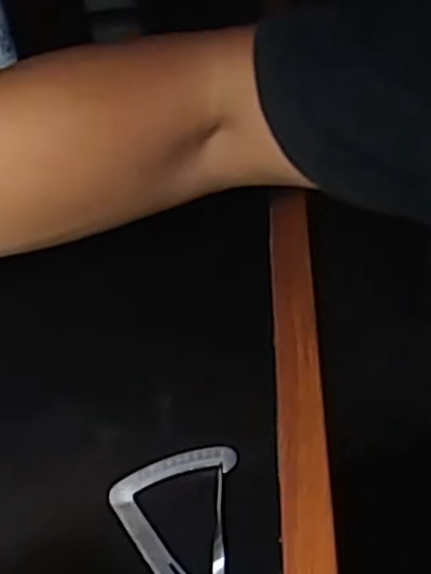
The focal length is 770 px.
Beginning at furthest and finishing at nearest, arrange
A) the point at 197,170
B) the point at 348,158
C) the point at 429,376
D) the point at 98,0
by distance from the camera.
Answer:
1. the point at 429,376
2. the point at 98,0
3. the point at 197,170
4. the point at 348,158

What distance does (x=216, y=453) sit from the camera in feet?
1.243

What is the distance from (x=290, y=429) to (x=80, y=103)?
18.1 centimetres

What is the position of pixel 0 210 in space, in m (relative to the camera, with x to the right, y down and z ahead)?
(-0.092, -0.033, 0.345)

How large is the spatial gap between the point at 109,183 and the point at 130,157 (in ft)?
0.050

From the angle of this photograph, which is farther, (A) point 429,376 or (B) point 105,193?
(A) point 429,376

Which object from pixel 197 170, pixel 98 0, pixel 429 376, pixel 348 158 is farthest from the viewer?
pixel 429 376

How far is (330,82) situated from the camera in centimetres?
32.2

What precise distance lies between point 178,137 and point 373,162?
0.090m

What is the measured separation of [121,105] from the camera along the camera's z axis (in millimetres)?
340

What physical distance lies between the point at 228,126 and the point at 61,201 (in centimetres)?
8.2

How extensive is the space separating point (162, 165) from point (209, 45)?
0.057 m

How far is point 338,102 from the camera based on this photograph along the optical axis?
0.319m

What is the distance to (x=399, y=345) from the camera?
1122 mm

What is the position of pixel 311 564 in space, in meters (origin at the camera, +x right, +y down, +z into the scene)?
(0.043, 0.123, 0.334)

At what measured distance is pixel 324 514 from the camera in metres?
0.350

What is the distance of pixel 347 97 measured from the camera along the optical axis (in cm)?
31.8

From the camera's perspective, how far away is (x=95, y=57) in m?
0.351

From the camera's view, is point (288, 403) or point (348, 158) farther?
point (288, 403)

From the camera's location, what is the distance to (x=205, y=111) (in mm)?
351

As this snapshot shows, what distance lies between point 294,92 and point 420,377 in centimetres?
85.9

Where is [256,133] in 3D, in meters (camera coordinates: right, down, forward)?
(0.020, -0.071, 0.359)

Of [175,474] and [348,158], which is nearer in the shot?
[348,158]
